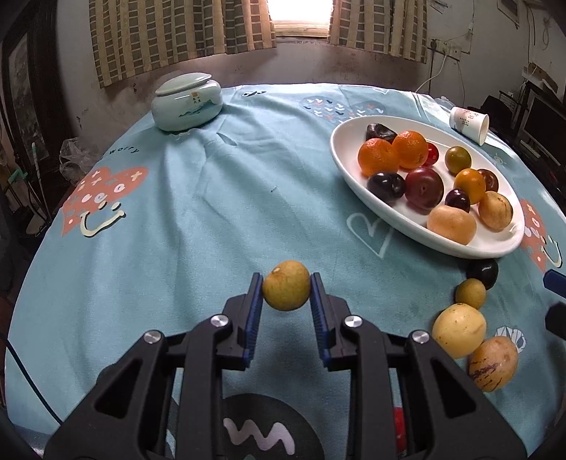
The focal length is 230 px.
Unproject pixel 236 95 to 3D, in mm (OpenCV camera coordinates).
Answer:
(-101, -288, 414)

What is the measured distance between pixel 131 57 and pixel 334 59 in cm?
90.5

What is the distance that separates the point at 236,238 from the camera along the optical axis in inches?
7.04

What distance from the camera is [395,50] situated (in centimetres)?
57.3

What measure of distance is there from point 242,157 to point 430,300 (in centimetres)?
24.4

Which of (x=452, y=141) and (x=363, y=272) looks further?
(x=452, y=141)

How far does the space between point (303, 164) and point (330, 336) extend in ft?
0.654

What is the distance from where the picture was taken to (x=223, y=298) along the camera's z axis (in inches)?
5.70

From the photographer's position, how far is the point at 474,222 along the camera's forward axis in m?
0.131

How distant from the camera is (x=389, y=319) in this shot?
13.1 cm

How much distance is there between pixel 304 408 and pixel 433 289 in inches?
4.87

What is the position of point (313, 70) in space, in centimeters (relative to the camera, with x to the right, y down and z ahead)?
(13.3, -70.5, 81.0)

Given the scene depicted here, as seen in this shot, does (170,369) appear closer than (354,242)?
Yes

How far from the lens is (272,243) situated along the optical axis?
0.575ft

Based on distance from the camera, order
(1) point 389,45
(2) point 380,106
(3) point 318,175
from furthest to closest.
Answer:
(1) point 389,45 > (2) point 380,106 > (3) point 318,175

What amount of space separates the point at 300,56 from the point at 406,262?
98.0 centimetres

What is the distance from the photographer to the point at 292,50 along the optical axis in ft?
2.421

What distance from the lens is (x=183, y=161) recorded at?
0.842 ft

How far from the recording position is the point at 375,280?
0.150 m

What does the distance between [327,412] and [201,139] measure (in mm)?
343

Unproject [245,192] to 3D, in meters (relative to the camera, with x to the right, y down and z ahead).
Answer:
(-0.037, -0.036, 0.215)

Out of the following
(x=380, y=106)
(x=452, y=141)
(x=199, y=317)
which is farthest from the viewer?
(x=380, y=106)

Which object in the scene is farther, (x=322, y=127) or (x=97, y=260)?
(x=322, y=127)
